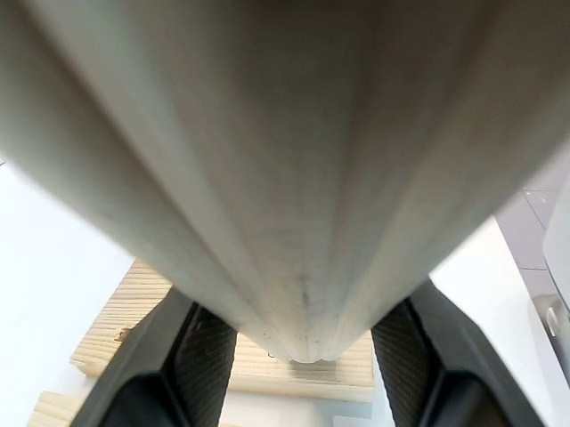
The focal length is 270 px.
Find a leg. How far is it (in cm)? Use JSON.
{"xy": [285, 159], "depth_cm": 3.7}
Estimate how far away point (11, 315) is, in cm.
27.9
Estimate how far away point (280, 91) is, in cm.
3.2
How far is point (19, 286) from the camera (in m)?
0.306
